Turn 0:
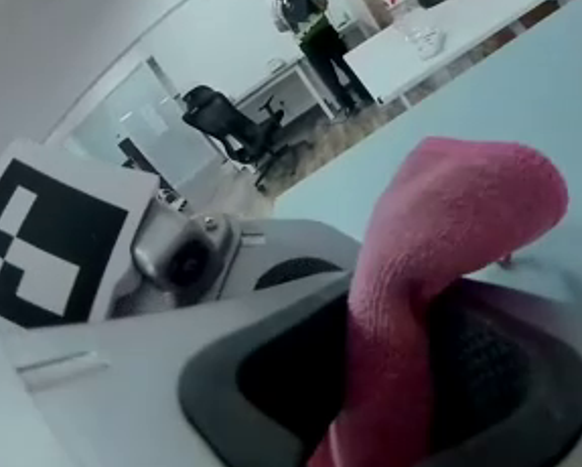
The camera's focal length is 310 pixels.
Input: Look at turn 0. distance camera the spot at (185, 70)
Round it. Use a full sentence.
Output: Looking through the camera, the spot at (185, 70) is about 12ft away.
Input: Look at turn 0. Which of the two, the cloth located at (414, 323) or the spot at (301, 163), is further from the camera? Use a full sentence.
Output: Comparing how far the cloth located at (414, 323) and the spot at (301, 163) are from the camera, the farther is the spot at (301, 163).
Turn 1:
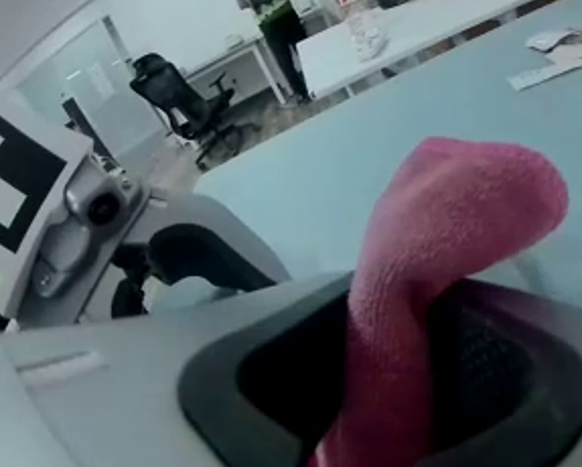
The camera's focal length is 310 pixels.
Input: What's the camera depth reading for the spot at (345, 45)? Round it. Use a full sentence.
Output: From where the picture was taken, the spot at (345, 45) is about 2ft away.
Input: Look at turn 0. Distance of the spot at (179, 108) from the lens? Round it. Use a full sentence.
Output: Relative to the camera, the spot at (179, 108) sits at a depth of 13ft.
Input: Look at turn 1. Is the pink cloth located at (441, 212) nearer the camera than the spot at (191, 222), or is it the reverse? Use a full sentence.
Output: When the pink cloth located at (441, 212) and the spot at (191, 222) are compared by distance to the camera, the closer is the pink cloth located at (441, 212).
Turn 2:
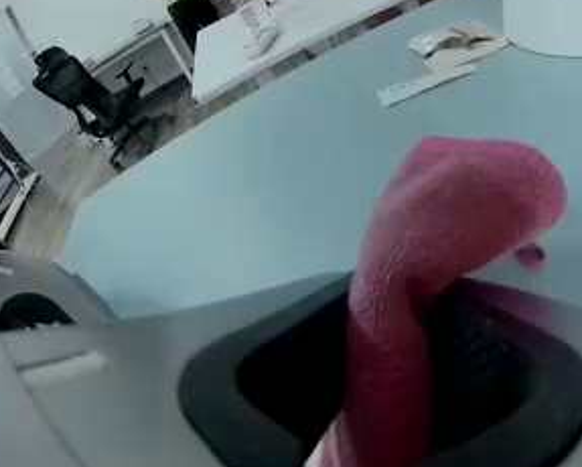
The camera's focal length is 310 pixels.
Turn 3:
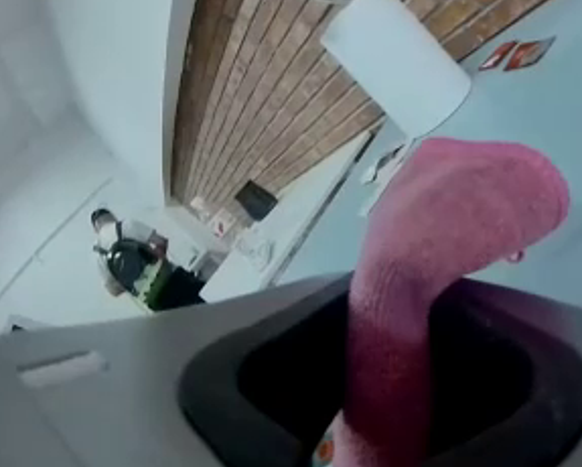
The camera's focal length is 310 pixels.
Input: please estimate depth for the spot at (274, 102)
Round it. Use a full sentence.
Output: The distance between the lens and the spot at (274, 102) is 3ft.
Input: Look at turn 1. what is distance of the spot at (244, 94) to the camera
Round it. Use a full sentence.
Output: The spot at (244, 94) appears at a camera distance of 11ft.
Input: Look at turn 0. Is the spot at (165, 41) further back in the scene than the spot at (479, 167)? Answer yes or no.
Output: Yes.
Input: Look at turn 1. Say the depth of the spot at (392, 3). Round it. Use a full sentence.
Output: The estimated depth of the spot at (392, 3) from the camera is 3ft.
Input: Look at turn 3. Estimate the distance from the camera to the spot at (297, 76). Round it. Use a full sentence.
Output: From where the picture was taken, the spot at (297, 76) is about 3ft away.
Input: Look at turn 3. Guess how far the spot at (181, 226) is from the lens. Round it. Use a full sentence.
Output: Measured from the camera, the spot at (181, 226) is 13ft away.
